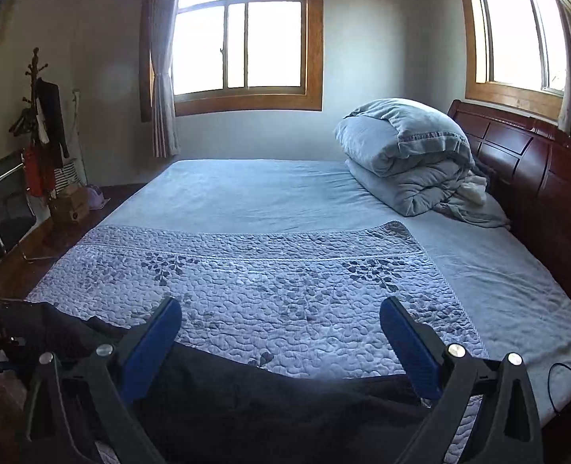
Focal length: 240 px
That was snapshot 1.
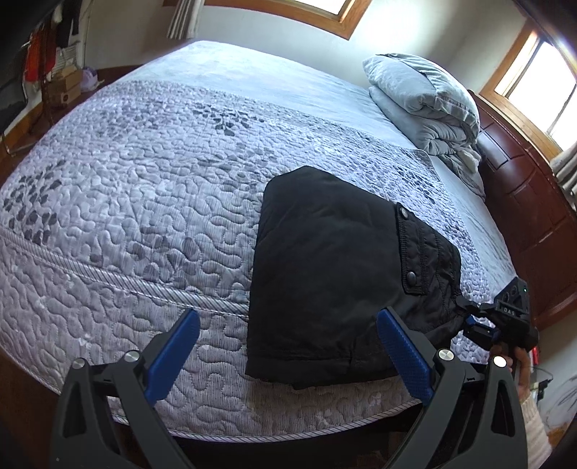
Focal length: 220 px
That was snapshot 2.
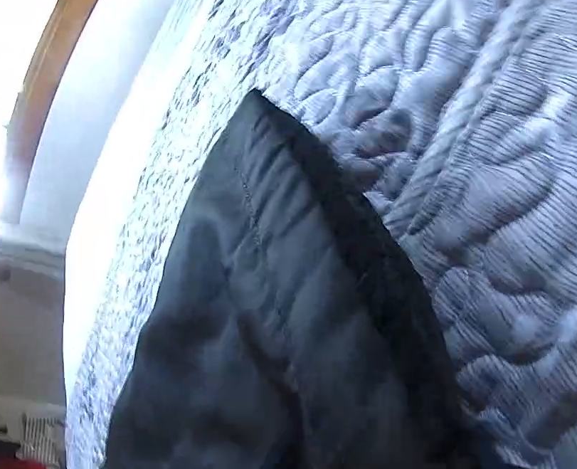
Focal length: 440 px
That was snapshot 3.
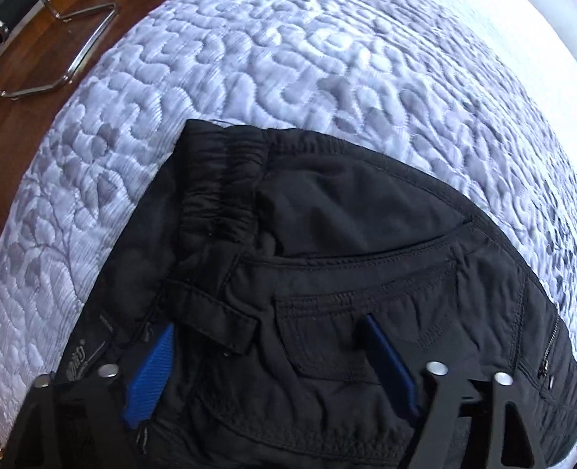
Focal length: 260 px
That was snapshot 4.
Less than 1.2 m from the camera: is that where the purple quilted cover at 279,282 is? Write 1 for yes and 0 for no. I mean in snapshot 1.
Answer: 1
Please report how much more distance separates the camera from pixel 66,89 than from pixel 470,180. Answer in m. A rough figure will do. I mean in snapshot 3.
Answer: Just about 1.7 m.
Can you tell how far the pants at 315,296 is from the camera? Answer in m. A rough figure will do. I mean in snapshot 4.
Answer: That's 0.1 m.
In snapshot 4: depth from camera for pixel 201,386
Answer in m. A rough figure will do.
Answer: Roughly 0.1 m from the viewpoint.
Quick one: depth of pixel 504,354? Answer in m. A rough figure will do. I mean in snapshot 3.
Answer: I'd say 0.1 m.
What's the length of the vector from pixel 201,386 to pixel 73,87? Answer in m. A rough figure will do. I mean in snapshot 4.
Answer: 0.2 m
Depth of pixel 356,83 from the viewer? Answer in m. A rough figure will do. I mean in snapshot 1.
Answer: It's roughly 1.8 m from the lens.
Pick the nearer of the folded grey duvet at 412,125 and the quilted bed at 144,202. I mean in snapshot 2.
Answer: The quilted bed, it seems.
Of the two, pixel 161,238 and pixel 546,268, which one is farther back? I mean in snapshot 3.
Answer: Farther: pixel 161,238
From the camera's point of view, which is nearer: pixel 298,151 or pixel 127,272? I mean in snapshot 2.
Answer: Pixel 127,272 is nearer the lens.
